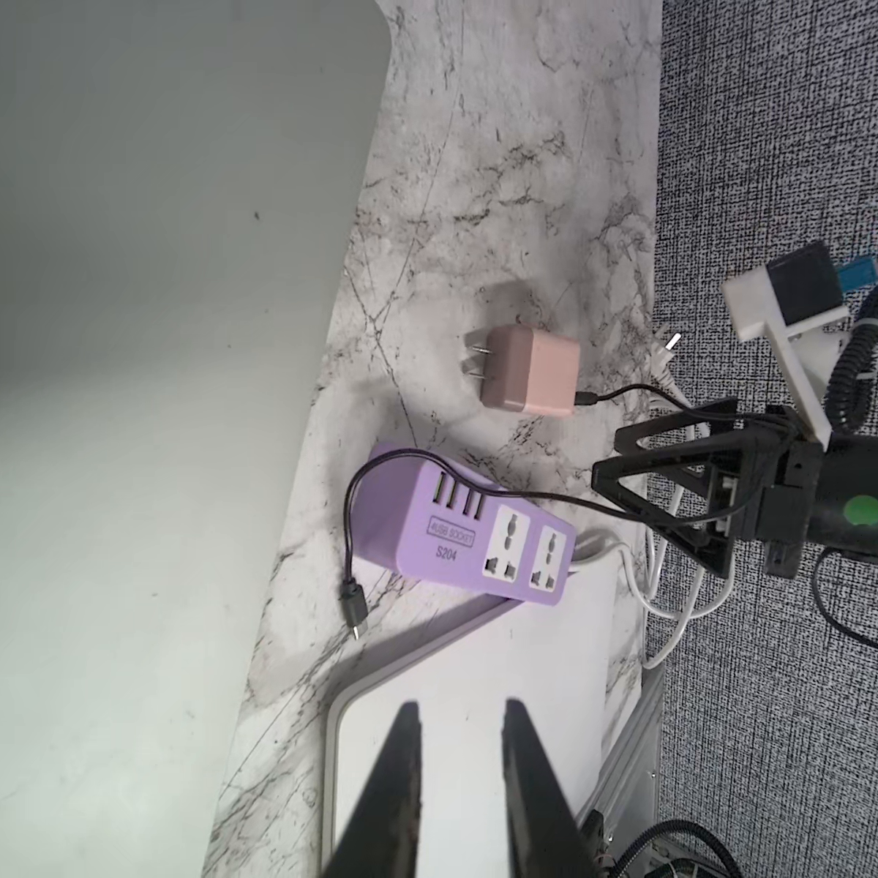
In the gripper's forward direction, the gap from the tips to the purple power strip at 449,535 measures 108 millimetres.
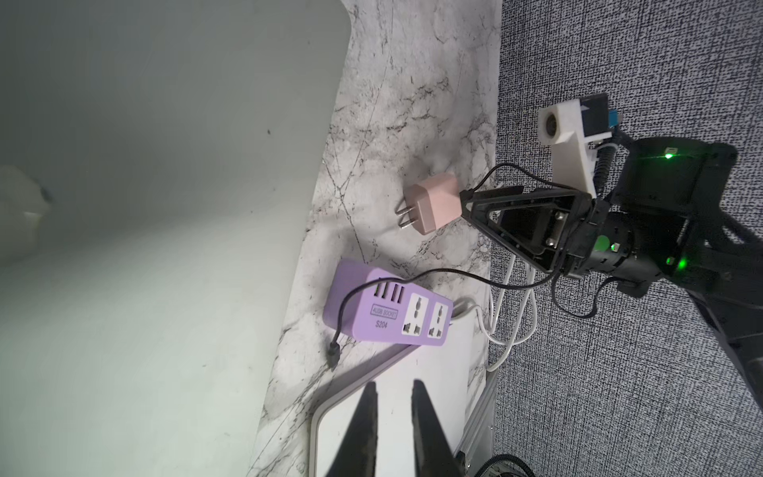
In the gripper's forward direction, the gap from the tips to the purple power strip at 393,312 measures 98 millimetres.
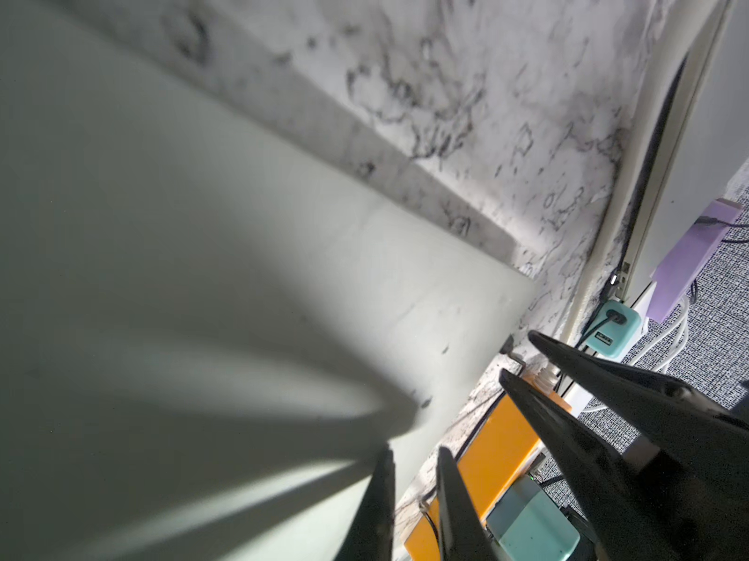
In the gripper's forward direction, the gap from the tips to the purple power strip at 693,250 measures 223 millimetres.
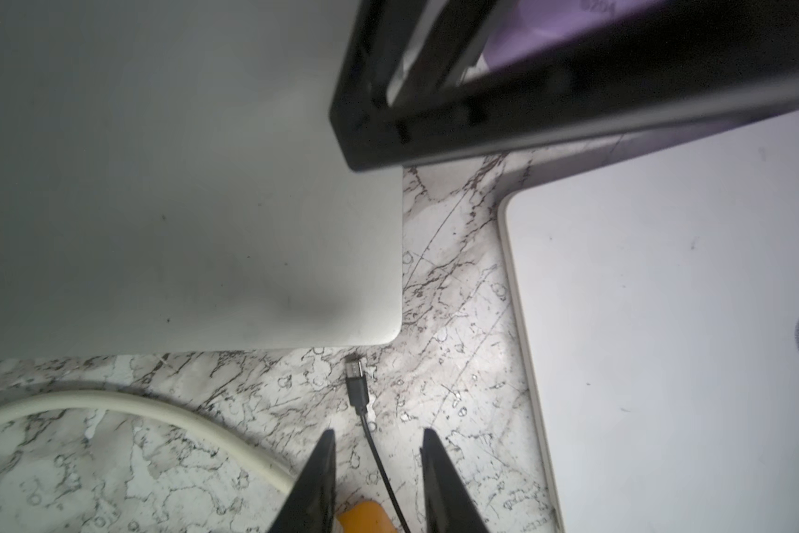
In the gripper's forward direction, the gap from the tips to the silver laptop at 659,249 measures 66 millimetres.
